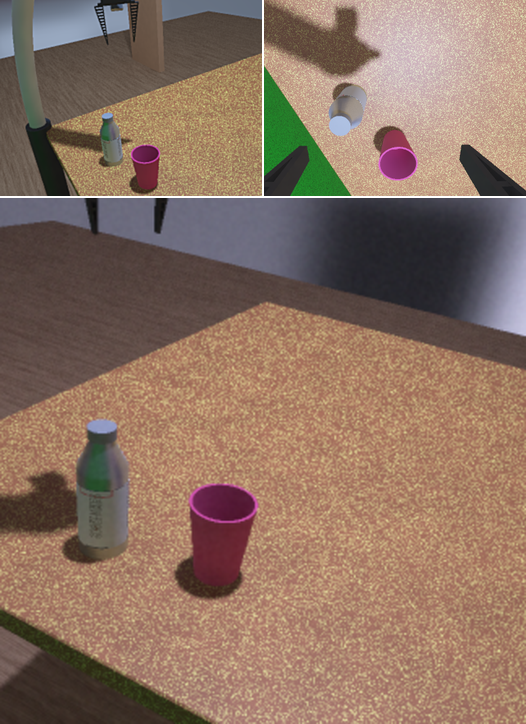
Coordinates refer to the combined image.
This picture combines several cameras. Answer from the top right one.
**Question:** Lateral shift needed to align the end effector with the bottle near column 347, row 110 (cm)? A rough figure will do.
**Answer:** 5 cm left

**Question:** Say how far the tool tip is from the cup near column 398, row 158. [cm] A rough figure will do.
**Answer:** 35 cm

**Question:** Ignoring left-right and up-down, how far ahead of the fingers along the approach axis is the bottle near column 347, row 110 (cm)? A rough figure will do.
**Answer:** 20 cm

